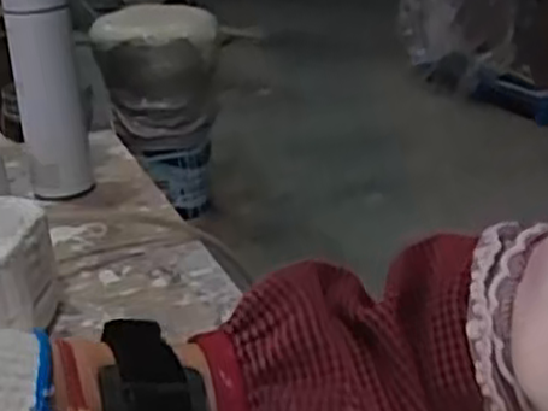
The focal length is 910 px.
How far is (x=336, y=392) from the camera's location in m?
0.283

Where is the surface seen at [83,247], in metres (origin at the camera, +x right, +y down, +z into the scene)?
(-0.171, 0.038, 0.825)

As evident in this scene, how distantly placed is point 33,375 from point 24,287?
1.248 feet

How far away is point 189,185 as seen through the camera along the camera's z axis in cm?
273.5

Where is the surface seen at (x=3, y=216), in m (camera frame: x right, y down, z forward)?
(-0.205, 0.008, 0.695)

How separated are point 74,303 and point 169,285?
0.255ft

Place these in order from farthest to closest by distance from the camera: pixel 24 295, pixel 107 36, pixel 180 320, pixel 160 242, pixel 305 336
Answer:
1. pixel 107 36
2. pixel 160 242
3. pixel 180 320
4. pixel 24 295
5. pixel 305 336

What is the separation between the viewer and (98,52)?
2528 mm

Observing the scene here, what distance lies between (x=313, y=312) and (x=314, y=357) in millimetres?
17

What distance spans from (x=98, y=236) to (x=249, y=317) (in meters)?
0.545

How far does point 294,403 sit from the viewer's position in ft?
0.934

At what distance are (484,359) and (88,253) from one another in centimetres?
57.3

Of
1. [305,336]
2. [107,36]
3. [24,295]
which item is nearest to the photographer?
[305,336]

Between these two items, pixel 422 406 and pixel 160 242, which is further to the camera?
pixel 160 242

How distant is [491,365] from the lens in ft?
0.951

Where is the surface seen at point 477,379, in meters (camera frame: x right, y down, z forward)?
(0.065, 0.056, 0.294)

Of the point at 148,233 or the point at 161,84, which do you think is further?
the point at 161,84

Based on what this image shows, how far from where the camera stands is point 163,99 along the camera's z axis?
262.4cm

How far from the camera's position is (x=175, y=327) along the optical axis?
70.0 centimetres

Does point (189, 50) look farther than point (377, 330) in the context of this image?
Yes

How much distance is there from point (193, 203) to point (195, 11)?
57.3 centimetres

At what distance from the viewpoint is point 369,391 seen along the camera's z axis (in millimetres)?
287

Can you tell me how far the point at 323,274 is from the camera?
1.143 feet
